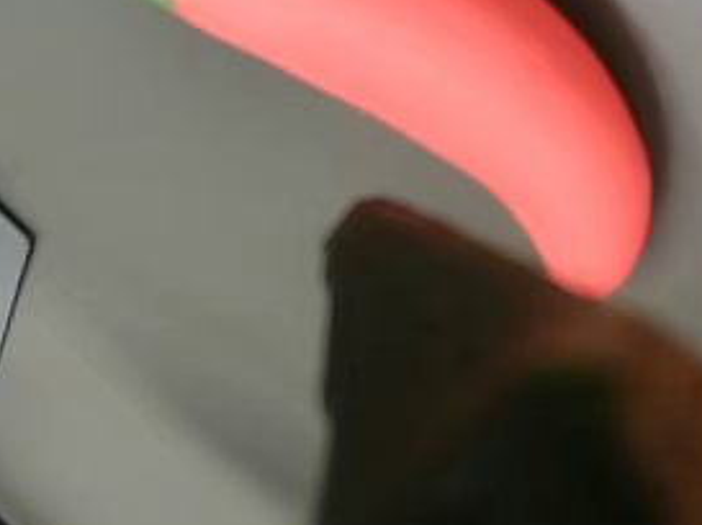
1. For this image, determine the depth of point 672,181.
214 mm
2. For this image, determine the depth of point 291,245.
289 mm
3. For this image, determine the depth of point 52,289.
368 mm
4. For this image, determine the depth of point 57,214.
343 mm
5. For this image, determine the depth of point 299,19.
201 mm
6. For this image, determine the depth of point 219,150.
284 mm
